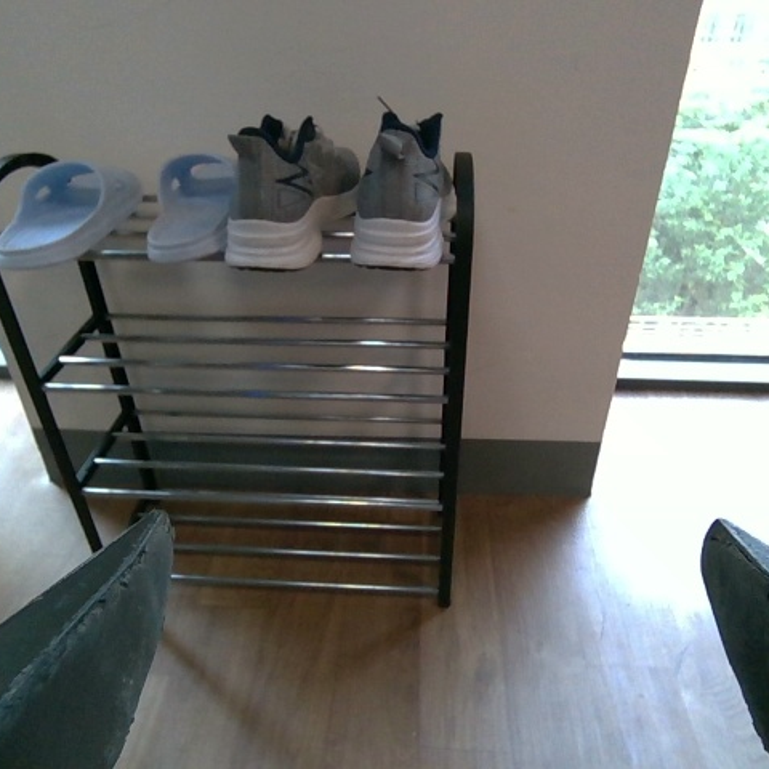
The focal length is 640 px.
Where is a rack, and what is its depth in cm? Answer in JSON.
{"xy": [345, 516], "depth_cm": 103.5}
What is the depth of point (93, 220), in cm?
62.1
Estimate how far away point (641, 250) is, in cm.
84.4
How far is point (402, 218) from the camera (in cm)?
58.1
